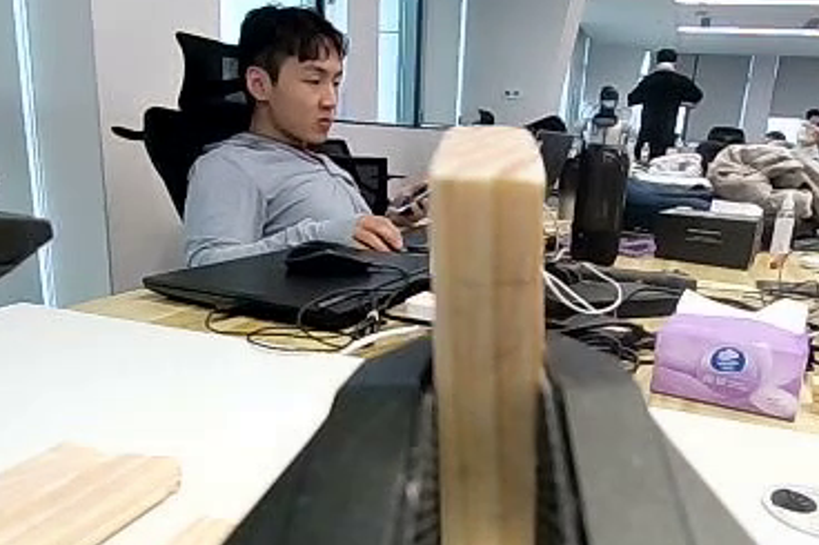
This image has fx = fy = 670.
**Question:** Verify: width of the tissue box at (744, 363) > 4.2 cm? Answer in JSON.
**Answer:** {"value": true}

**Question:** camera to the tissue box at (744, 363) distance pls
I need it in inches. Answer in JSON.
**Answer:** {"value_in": 22}

